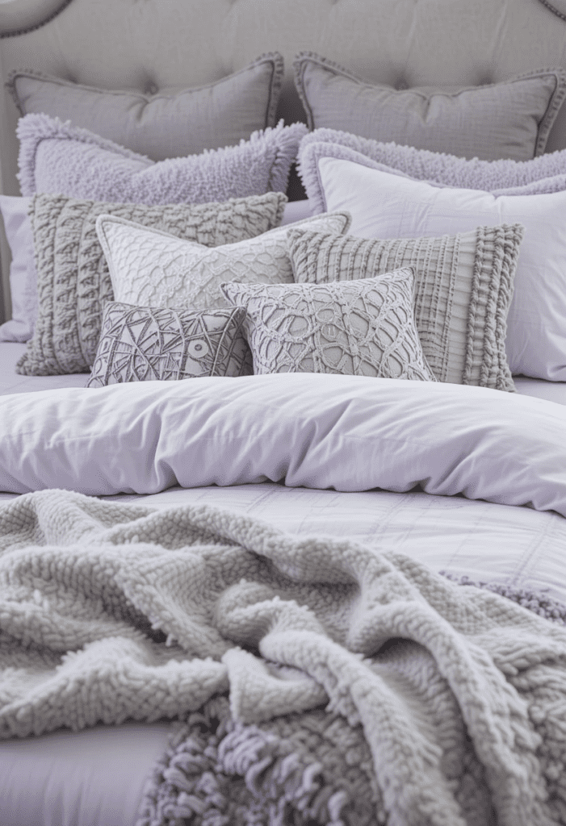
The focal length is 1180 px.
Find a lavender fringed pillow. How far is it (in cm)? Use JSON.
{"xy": [143, 176], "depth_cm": 277.4}
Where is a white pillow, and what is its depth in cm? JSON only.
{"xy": [192, 262], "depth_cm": 242.9}
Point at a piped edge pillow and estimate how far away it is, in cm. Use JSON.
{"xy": [434, 109], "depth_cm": 282.3}
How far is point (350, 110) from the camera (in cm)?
285.3
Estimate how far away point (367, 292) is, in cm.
224.3
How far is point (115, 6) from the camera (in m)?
3.045
